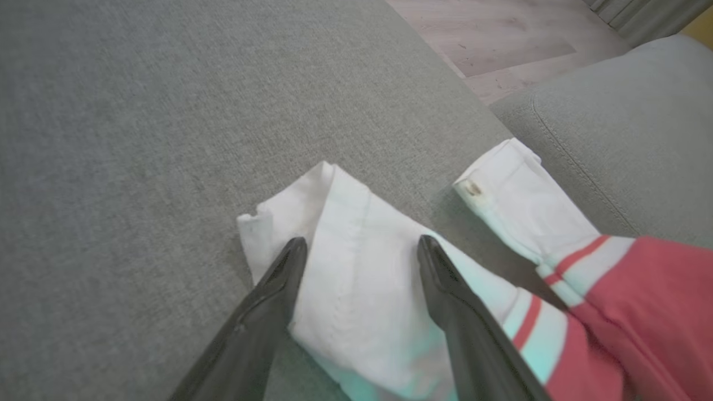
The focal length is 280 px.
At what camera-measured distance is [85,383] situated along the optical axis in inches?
2.63

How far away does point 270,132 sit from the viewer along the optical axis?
127 mm

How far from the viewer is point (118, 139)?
10.4cm

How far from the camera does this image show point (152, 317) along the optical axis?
7.9cm

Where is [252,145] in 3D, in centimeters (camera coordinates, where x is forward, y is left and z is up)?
(12.1, 4.4, 2.3)

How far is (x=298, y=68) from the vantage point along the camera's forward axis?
158mm

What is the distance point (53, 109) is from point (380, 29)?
20.3 cm

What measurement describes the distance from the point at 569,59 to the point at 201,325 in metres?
2.068

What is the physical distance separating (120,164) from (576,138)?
42.5 centimetres

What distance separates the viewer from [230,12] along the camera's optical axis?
16.5cm

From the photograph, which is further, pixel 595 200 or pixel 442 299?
pixel 595 200

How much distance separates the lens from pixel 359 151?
13.9 centimetres

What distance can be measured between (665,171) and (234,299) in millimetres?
494

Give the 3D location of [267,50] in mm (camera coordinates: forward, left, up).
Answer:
(157, 49, 81)

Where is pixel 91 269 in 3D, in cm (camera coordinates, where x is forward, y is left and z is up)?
(8.1, 8.1, -2.1)

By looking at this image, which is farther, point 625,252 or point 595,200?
point 595,200

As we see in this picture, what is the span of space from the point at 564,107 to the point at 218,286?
0.440 metres

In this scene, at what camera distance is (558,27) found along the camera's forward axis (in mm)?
1780

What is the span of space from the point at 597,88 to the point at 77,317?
591 mm

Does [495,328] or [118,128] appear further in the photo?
[118,128]

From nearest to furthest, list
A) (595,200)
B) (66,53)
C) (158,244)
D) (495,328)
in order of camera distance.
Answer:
1. (495,328)
2. (158,244)
3. (66,53)
4. (595,200)

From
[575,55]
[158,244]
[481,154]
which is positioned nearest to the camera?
[158,244]

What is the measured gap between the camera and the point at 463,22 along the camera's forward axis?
49.87 inches
